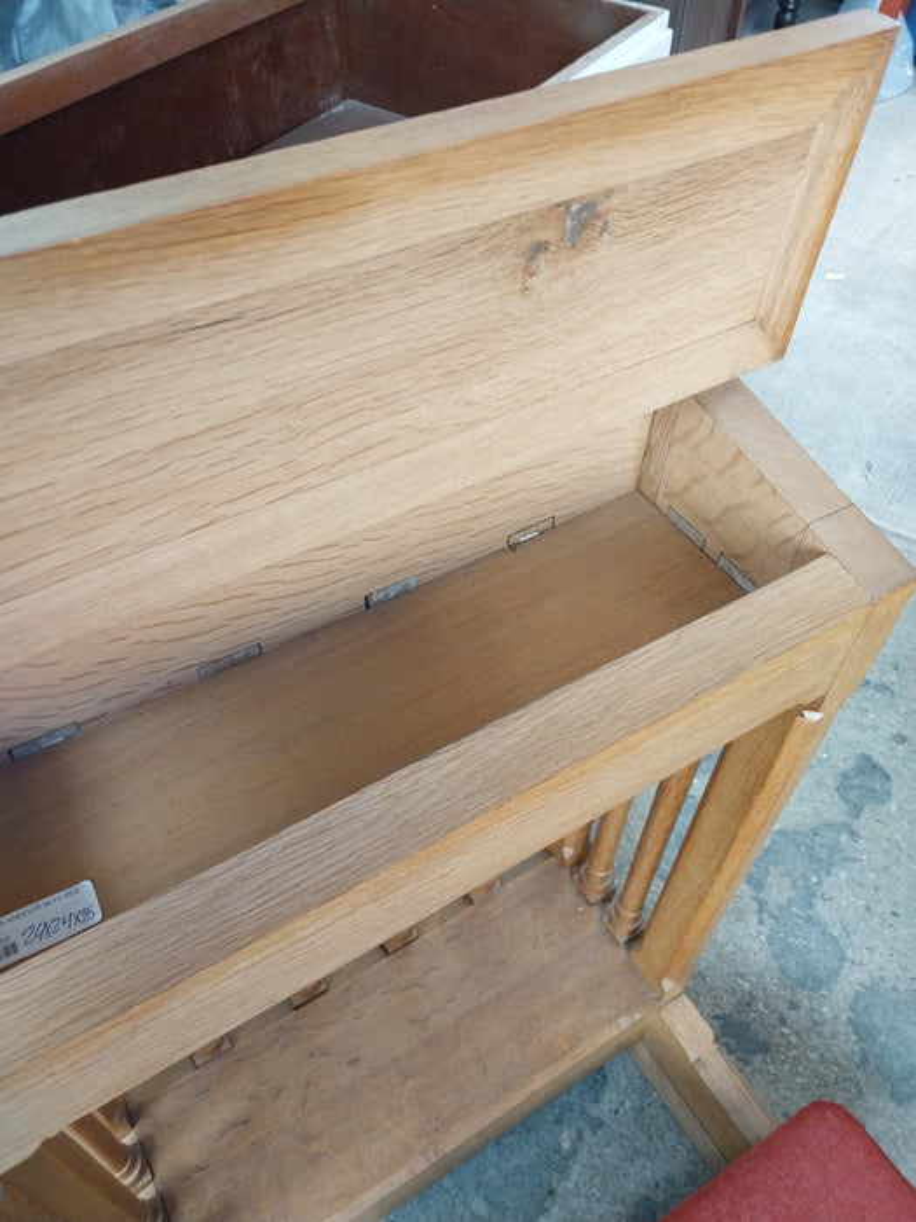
1. distance camera the wooden leg located at (745,810)
101.8 cm
2. i need the depth for the wooden plank located at (724,496)
97.2 cm
3. How far is the turned spindle located at (649,854) from where the picture was taken?
118.2 cm
4. Find the real distance, not the image one, between the wooden leg located at (745,810) and the turned spindle located at (649,854).
18.3 cm
5. Camera distance of the surface at (789,941)?
147.3 cm
6. does the camera sit more than 100 cm from the surface at (749,171)
True or false?
false
7. Tell me how far into the scene the surface at (374,384) sits, measured from the camera.
75.8 cm
